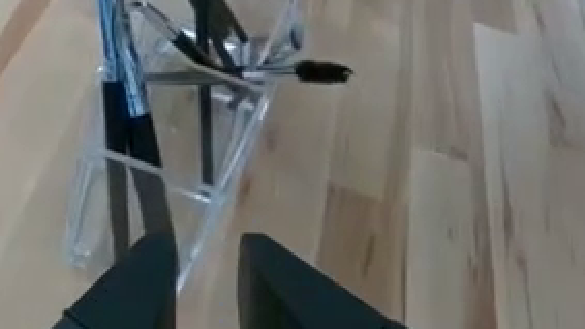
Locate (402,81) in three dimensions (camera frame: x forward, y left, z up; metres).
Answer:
(0.432, -0.064, 0.051)

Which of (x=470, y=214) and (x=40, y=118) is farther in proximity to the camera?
(x=470, y=214)

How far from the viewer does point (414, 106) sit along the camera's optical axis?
16.48 inches

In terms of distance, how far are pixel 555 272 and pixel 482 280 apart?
4.4cm

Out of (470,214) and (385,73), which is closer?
(470,214)

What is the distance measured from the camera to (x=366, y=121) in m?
0.397

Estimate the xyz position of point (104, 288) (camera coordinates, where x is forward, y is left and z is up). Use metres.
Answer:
(0.079, 0.023, -0.015)

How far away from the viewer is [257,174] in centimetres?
34.3

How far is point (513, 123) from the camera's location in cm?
44.0

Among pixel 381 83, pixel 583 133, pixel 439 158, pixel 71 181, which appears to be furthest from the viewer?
pixel 583 133

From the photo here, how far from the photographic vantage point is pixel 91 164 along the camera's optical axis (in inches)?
12.17

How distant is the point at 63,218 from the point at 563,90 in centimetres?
34.3

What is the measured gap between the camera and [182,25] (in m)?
0.396

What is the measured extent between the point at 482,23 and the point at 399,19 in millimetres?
66

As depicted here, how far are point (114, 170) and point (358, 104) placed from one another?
0.186 metres

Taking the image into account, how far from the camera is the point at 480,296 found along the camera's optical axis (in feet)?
1.122

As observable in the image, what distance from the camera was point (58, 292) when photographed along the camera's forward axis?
265mm

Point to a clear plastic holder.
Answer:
[185, 156]
